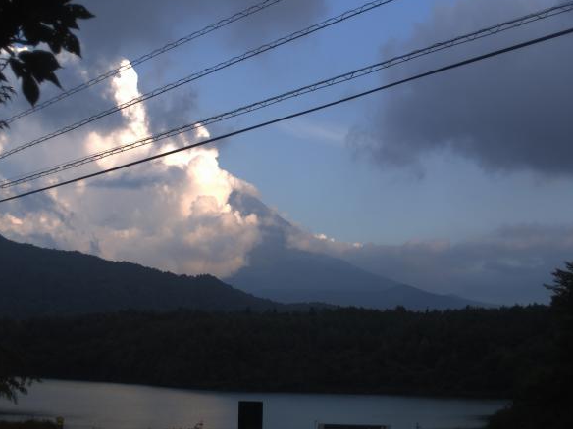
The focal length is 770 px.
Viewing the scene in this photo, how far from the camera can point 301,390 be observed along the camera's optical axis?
56145 millimetres

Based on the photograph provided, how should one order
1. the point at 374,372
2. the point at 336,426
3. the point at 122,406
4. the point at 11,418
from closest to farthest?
the point at 336,426 < the point at 11,418 < the point at 122,406 < the point at 374,372

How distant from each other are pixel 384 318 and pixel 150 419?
4321 cm

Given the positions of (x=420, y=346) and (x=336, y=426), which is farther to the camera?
(x=420, y=346)

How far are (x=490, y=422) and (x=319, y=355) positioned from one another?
3016 centimetres

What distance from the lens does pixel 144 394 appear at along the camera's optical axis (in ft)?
155

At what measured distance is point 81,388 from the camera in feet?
165

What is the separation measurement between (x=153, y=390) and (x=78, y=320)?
20.2 metres

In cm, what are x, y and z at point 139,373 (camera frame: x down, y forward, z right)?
(1327, 6412, -1221)

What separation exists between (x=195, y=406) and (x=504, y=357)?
2360 centimetres

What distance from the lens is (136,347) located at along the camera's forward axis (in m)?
66.4

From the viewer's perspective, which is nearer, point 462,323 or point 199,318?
point 462,323

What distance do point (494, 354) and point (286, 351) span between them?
57.3 feet

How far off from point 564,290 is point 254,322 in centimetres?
4056

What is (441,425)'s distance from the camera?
102ft

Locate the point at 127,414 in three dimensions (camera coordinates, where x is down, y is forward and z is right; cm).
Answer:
(851, 3266, -676)

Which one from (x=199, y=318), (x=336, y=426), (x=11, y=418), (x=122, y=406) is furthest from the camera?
(x=199, y=318)

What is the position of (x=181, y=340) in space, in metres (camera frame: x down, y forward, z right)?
(11.01, 67.27, -9.21)

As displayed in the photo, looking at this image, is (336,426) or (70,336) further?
(70,336)

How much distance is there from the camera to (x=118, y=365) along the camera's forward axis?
64.4m

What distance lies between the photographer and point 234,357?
203 feet

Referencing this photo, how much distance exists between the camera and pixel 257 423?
13.2m

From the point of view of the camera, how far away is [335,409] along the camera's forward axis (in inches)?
1500
